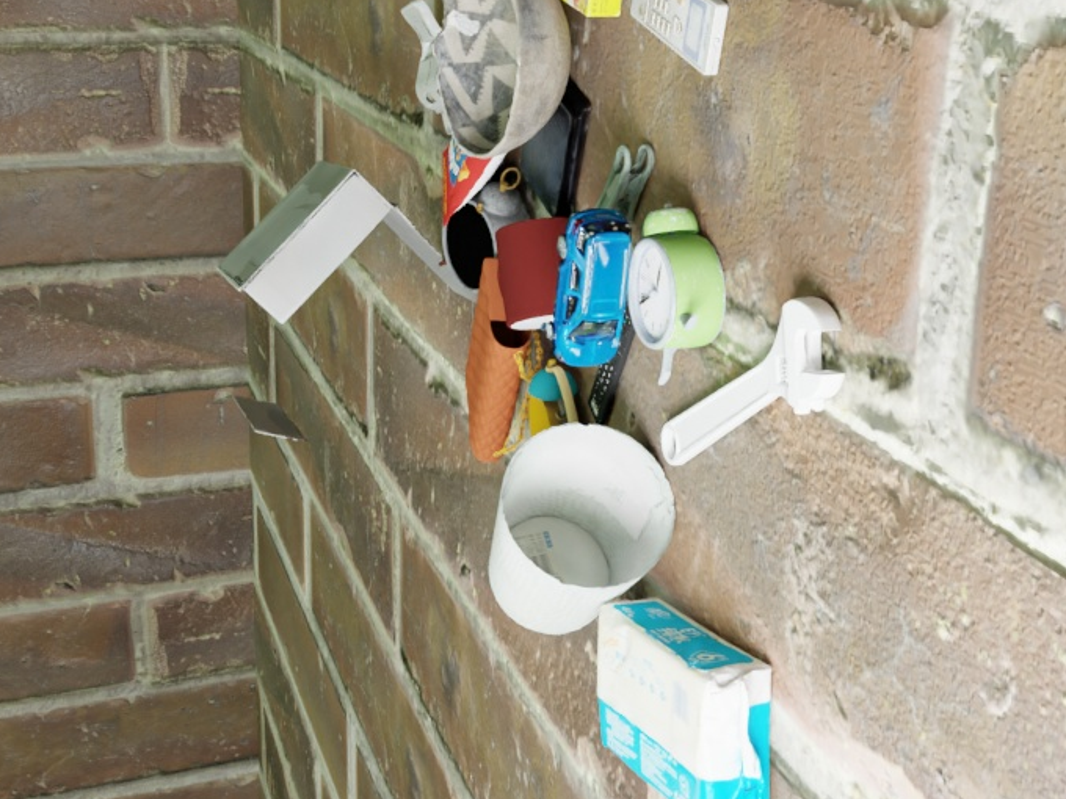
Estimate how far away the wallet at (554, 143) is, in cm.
125.2
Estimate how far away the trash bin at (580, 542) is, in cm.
114.3
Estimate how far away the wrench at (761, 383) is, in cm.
96.2
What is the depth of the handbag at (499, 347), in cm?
134.2
